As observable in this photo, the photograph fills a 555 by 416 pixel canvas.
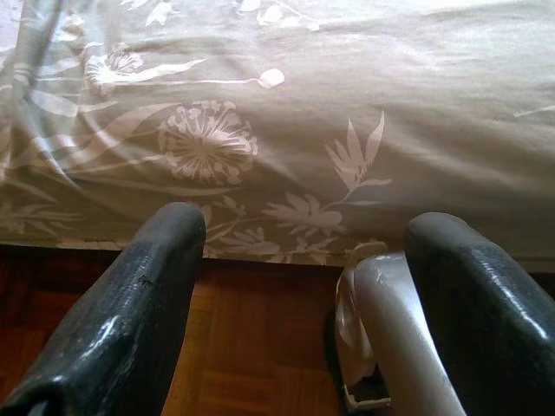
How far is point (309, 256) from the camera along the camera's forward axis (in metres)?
0.42

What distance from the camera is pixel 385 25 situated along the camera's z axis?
29.6 cm

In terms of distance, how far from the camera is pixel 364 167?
0.28 m

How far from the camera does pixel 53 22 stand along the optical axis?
0.34 metres

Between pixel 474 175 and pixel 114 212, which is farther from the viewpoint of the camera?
pixel 114 212

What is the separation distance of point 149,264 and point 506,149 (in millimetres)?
280

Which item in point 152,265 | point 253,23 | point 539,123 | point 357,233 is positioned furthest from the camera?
point 357,233

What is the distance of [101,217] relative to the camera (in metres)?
0.37

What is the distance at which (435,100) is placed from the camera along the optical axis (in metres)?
0.27

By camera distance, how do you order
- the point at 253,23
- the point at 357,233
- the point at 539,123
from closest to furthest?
1. the point at 539,123
2. the point at 253,23
3. the point at 357,233

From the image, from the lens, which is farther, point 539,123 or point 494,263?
point 539,123

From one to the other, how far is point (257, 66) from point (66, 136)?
18.1 centimetres

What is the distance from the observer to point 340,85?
0.28 m

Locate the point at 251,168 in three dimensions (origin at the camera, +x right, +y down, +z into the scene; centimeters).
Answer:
(-2.3, -3.2, 29.6)

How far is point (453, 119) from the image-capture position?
26.4 cm

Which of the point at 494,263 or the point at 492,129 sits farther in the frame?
the point at 492,129

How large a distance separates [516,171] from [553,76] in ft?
0.24

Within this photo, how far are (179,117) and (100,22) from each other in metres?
0.14

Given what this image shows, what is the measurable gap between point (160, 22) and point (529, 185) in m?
0.35

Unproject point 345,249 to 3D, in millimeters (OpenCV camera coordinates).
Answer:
(76, 47, 393)

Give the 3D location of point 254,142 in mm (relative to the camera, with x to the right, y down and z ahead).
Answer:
(-19, -53, 289)

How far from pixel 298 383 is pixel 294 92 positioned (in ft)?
1.64

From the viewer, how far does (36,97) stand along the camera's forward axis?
0.32m
